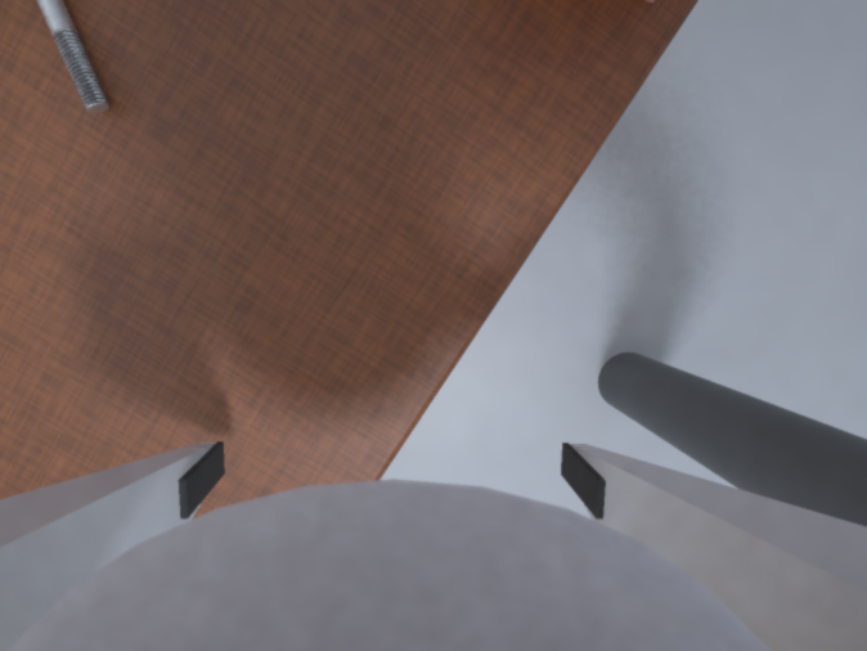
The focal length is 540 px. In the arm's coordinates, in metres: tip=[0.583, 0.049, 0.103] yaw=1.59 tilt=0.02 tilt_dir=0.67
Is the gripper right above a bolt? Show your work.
Bolt: pixel (73, 55)
Going straight down, the gripper lands at: (393, 438)
Offset right in the image ≈ -0.083 m
Offset up in the image ≈ 0.105 m
Image right, in the arm's axes = (cos(yaw), sin(yaw)) = (cos(1.59), sin(1.59)) = (-0.019, 1.000)
Image up, in the arm's axes = (-sin(yaw), cos(yaw)) = (-1.000, -0.019)
Move = offset right × image right + offset up × image up = -0.083 × (-0.019, 1.000) + 0.105 × (-1.000, -0.019) = (-0.103, -0.085) m
New position = tip + move = (0.583, 0.049) + (-0.103, -0.085) = (0.480, -0.036) m
Distance to move = √((-0.103)² + (-0.085)²) = 0.134 m
Lined up (within 0.02 m)? 0.134 ≥ 0.02, so no
